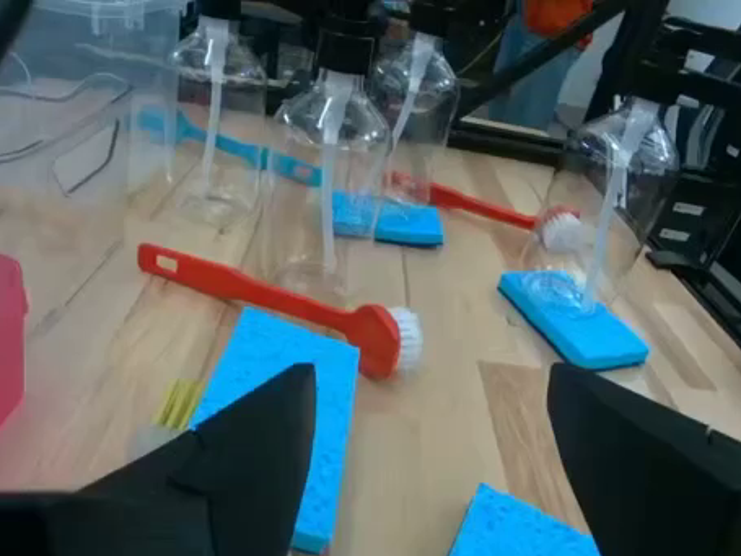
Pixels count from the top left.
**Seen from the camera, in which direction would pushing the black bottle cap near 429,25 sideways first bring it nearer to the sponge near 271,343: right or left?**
left

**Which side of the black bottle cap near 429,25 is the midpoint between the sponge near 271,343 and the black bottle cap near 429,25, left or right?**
left

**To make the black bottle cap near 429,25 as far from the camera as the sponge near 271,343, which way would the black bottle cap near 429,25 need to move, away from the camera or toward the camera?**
toward the camera

